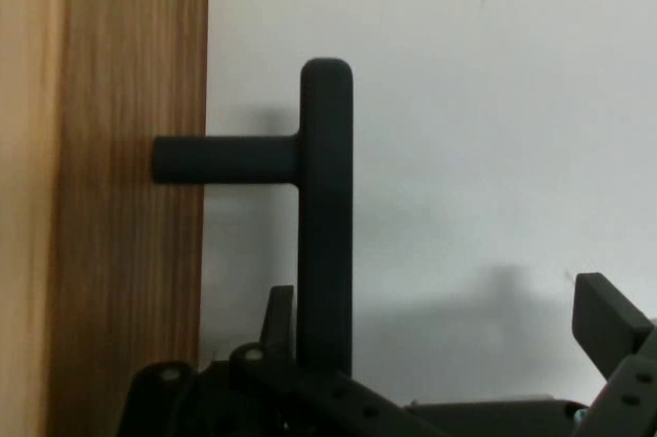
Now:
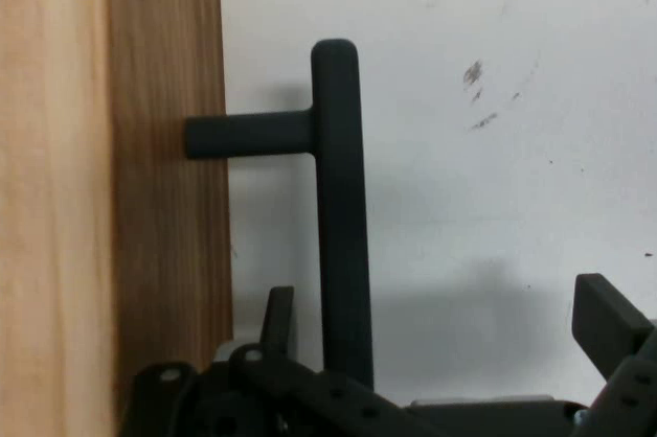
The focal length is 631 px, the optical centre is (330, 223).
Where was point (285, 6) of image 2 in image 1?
[644, 17]
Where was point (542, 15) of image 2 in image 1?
out of view
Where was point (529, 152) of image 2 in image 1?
out of view
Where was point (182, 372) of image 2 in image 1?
on the gripper
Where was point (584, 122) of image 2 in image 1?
out of view
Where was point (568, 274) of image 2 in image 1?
out of view
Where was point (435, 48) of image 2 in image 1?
out of view
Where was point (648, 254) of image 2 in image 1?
out of view
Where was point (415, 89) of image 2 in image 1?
out of view
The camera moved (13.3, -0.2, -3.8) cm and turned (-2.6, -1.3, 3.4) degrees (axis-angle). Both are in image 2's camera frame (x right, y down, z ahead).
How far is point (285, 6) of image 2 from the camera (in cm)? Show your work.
Match in image 1: (644, 17)
Lens distortion: small
With the camera's turn undone = (644, 17) rotated by (2.6, 1.3, -3.4) degrees = (654, -37)
Shift in x = 654 - 285 = 369 px
Pixels from centre = 654 - 330 = 324 px
Depth = (focal length · move right - pixels from centre · move ahead) / shift = (631 · 13.3 - 324 · (-3.8)) / 369 = (8392.3 - (-1231.2)) / 369 = 9623.5 / 369 = 26.1 cm
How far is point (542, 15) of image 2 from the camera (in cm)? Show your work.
Match in image 1: out of view, so can't triangulate
Depth ≈ 24.9 cm
